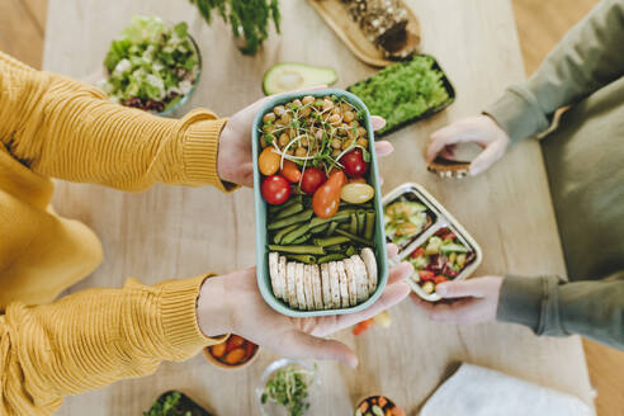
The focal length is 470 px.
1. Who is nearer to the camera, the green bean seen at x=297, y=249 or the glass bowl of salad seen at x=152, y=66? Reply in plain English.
Weighing the green bean seen at x=297, y=249 against the glass bowl of salad seen at x=152, y=66 for camera distance, the nearer is the green bean.
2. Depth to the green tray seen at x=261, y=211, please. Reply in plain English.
The distance from the camera to the green tray seen at x=261, y=211 is 467 millimetres.
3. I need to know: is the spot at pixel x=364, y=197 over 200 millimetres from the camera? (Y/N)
Y
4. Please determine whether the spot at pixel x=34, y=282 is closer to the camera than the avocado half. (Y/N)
Y
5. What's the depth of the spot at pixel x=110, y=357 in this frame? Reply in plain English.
The z-distance from the camera to the spot at pixel x=110, y=357 is 475 millimetres.
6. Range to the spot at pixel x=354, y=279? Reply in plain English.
The camera sees the spot at pixel x=354, y=279 at a depth of 437 millimetres.
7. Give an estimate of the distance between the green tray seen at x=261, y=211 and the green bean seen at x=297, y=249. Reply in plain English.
The 3D distance between the green tray seen at x=261, y=211 and the green bean seen at x=297, y=249 comes to 52 millimetres.
